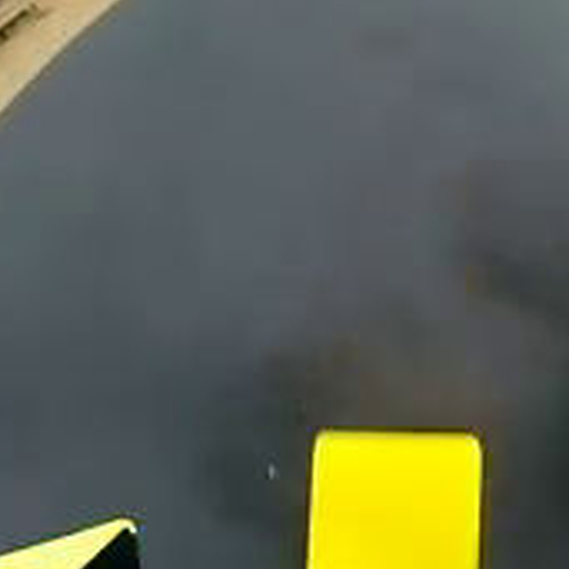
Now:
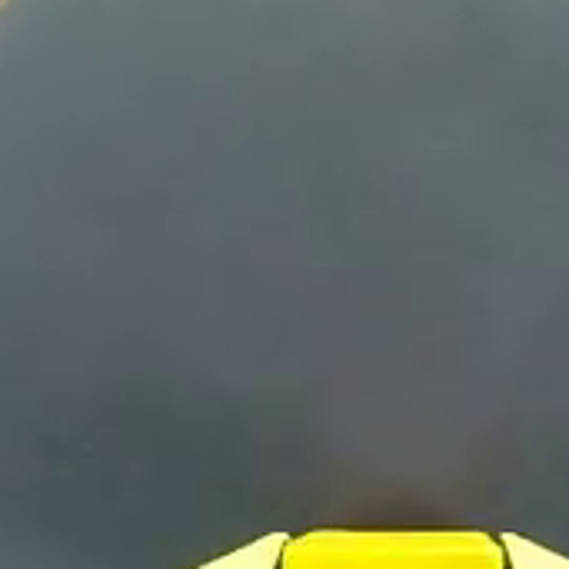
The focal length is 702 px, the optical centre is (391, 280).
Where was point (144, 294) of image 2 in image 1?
[406, 109]
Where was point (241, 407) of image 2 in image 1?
[491, 190]
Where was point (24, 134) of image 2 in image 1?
out of view
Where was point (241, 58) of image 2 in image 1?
out of view
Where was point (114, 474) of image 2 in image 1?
[380, 240]
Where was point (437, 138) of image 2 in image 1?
out of view
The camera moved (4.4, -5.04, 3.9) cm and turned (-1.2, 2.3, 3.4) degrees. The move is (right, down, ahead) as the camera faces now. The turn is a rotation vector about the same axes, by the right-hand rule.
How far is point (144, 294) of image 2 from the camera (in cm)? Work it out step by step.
In image 1: (406, 109)
Lens distortion: too large to triangulate
Estimated depth ≈ 13.7 cm
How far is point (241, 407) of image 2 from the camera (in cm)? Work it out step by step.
In image 1: (491, 190)
Lens distortion: small
Corrected for the turn = (491, 190) rotated by (1.2, -2.3, -3.4) degrees = (457, 171)
Shift in y = 171 − 407 = -236 px
Pixels from centre = 171 − 280 = -109 px
Depth = (focal length × move down − pixels from centre × move ahead) ÷ shift = (702 × (-5.04) − (-109) × 3.9) ÷ (-236) = (-3538.08 − (-425.1)) ÷ (-236) = -3112.98 ÷ (-236) = 13.2 cm
